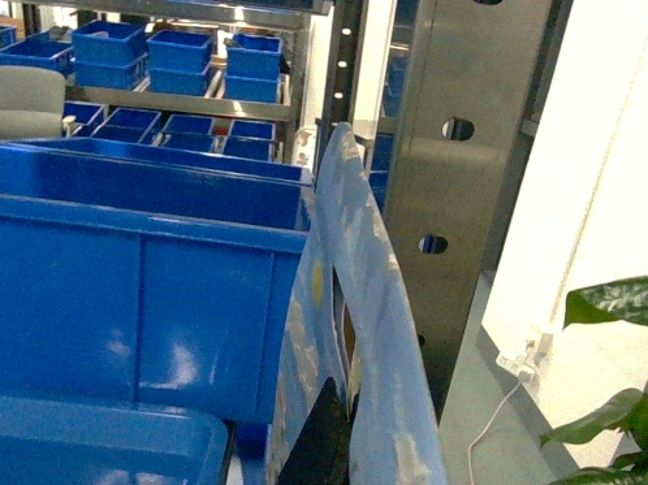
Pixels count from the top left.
| camera range gap the point at (x=26, y=407) over the point at (x=411, y=78) | 0.181 m. |
| the point at (x=426, y=30) z distance from camera | 0.198 m. |
| greater camera distance (the point at (x=9, y=483), the point at (x=407, y=358)) | The point at (x=9, y=483). |
| distance the point at (x=426, y=30) to the point at (x=396, y=134) | 0.039 m. |
| distance the point at (x=407, y=358) to the point at (x=26, y=407) | 0.410 m. |
